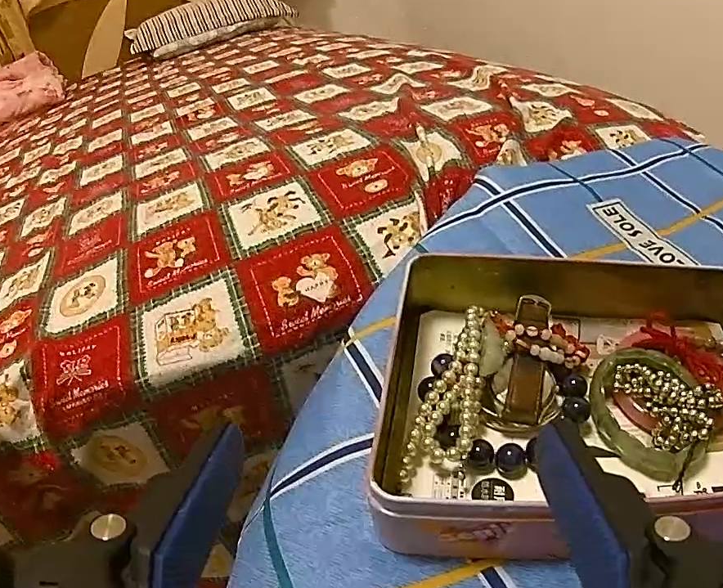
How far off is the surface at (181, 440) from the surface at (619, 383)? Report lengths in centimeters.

The distance is about 31.2 centimeters.

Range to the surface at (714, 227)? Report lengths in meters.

Estimated at 0.331 meters.

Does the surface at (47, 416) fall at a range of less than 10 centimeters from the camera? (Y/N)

N.

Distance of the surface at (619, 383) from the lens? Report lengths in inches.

8.9 inches or so.

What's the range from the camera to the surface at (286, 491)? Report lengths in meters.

Estimated at 0.227 meters.

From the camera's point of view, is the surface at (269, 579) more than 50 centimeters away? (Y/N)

N.

